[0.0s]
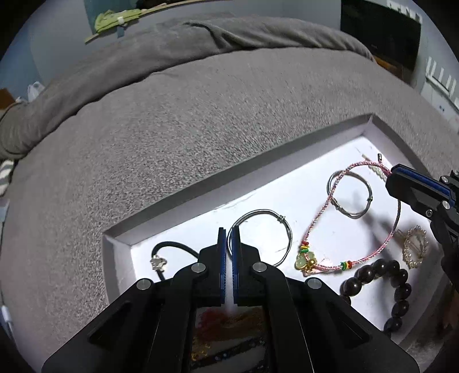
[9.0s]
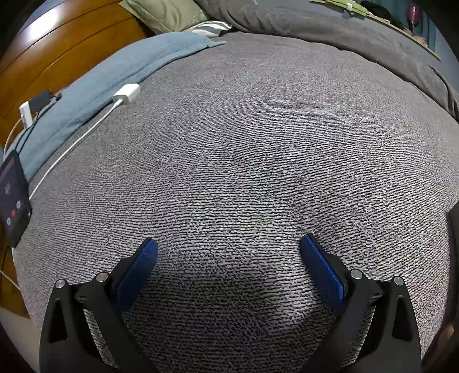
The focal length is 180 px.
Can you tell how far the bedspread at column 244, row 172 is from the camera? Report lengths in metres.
0.123 m
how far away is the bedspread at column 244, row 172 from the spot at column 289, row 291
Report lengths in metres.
0.082 m
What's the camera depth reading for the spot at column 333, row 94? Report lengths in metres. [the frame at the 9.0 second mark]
0.174 m
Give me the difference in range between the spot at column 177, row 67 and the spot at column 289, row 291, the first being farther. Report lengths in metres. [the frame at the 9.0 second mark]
0.224 m
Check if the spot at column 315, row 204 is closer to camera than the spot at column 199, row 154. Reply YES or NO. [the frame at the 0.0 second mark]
YES
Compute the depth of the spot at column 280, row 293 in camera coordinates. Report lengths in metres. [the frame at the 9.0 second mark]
0.078 m
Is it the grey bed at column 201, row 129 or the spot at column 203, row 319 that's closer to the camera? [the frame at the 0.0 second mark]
The spot at column 203, row 319
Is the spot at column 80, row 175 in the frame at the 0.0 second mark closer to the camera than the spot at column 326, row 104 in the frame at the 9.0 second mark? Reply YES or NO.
NO
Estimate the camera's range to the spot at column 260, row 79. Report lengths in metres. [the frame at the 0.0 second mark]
0.268 m
